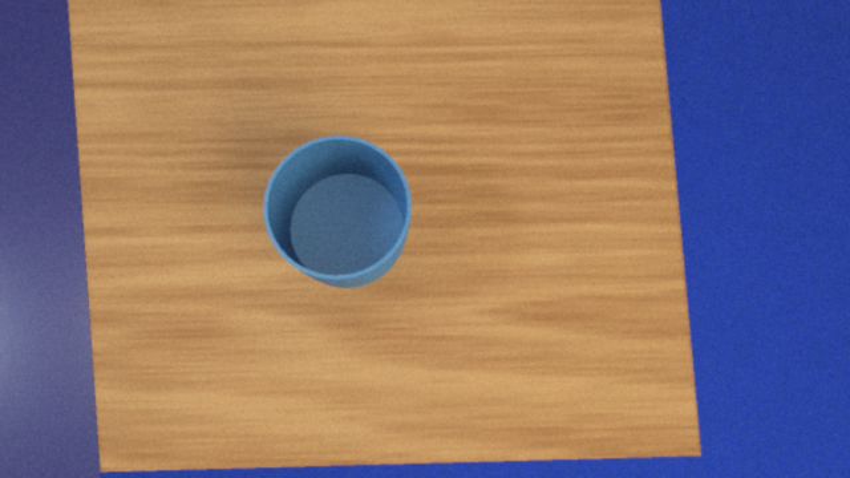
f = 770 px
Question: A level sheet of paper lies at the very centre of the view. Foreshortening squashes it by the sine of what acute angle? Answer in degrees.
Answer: 79

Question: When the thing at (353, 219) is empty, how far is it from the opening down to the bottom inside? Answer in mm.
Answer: 45

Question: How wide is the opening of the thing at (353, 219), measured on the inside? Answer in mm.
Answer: 59

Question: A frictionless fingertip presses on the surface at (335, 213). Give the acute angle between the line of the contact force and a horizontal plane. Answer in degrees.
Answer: 90

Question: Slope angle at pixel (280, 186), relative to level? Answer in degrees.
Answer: 87

